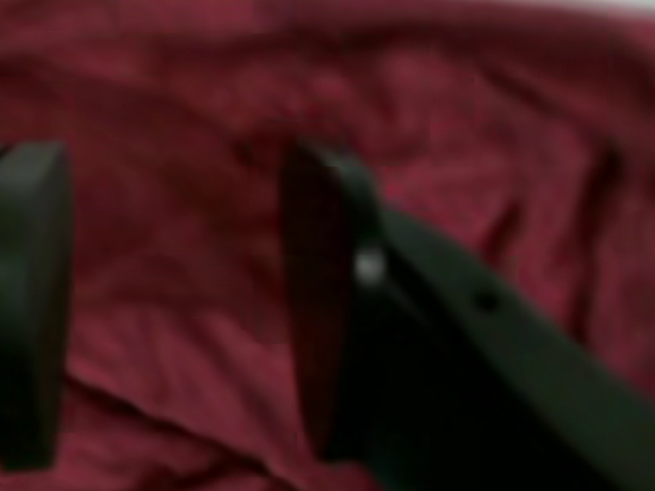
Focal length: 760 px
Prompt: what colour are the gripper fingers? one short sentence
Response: The gripper fingers are black or very dark grey.

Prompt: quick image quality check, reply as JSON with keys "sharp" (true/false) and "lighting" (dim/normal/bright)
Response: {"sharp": false, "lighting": "dim"}

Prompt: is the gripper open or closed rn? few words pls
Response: open, gap between the jaws

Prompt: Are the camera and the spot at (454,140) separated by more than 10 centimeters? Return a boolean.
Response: true

